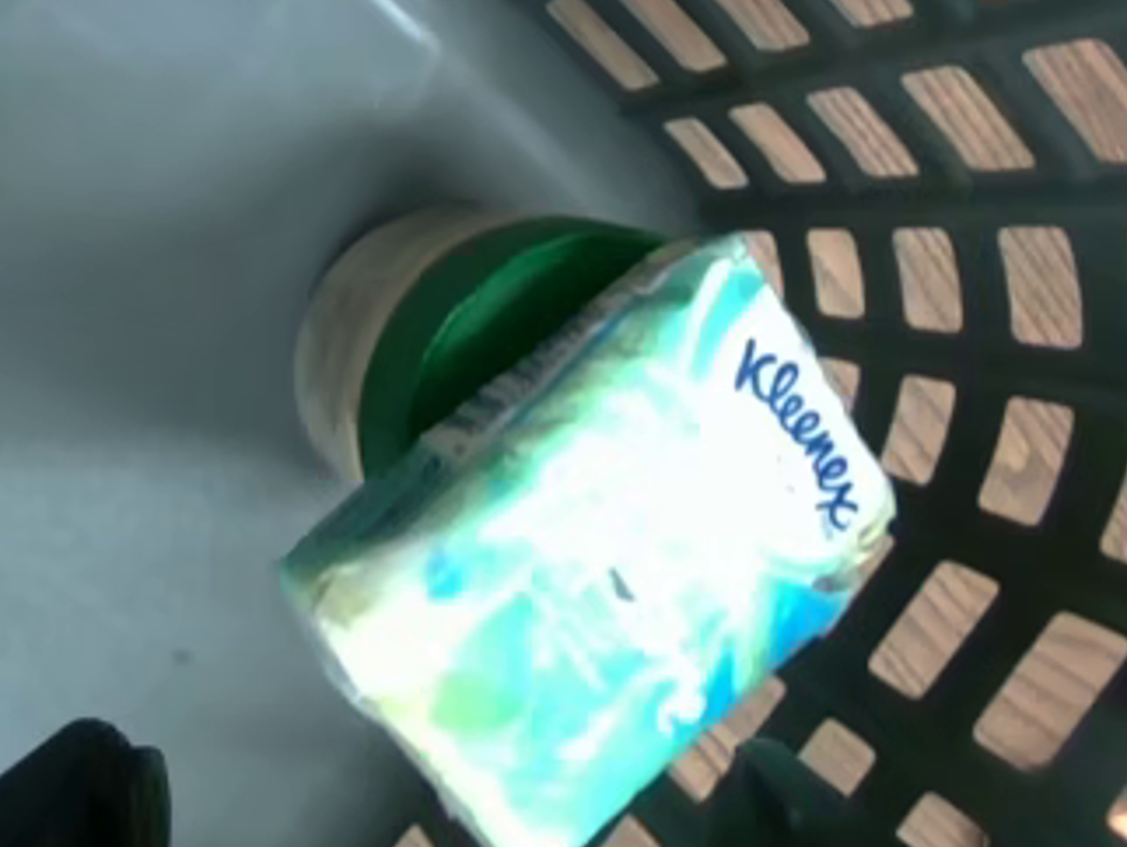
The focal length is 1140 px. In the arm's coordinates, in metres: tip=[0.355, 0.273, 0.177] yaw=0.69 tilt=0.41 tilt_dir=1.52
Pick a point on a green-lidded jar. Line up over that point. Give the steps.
Green-lidded jar: at (456, 288)
Where the gripper would land: (311, 607)
Offset right in the image ≈ 0.027 m
Offset up in the image ≈ 0.036 m
Image right, in the arm's axes = (cos(yaw), sin(yaw)) = (cos(0.69), sin(0.69)) = (0.771, 0.637)
Image up, in the arm's axes = (-sin(yaw), cos(yaw)) = (-0.637, 0.771)
Move = offset right × image right + offset up × image up = 0.027 × (0.771, 0.637) + 0.036 × (-0.637, 0.771) = (-0.002, 0.045) m
New position = tip + move = (0.355, 0.273) + (-0.002, 0.045) = (0.353, 0.318) m
Length of the move = √((-0.002)² + 0.045²) = 0.045 m
Lined up before moving (within 0.02 m)? 0.045 ≥ 0.02, so no
